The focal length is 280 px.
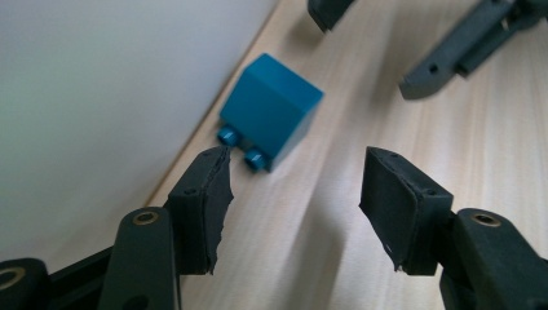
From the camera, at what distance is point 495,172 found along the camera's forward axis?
141 millimetres

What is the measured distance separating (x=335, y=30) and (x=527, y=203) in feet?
0.456

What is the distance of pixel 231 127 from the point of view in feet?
0.351

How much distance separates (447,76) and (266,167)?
78mm

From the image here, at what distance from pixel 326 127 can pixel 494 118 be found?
0.100m

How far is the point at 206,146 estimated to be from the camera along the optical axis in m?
0.129

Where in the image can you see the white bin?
(97, 83)

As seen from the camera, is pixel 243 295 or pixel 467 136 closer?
pixel 243 295

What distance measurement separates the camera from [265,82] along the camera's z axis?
11.0 centimetres

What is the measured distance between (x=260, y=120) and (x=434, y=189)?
6.8cm

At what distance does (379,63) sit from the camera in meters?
0.167

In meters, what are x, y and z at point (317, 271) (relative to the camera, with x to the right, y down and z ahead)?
(0.018, 0.047, 0.111)

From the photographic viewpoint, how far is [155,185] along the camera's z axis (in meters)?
0.115

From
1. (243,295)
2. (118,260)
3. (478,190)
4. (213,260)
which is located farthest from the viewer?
(478,190)

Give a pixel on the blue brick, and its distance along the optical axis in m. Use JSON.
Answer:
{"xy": [272, 111], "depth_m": 0.111}

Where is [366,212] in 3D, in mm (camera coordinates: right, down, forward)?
(33, 21, 100)

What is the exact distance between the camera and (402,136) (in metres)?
0.145

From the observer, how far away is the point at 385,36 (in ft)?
0.586

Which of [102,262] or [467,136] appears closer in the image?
[102,262]
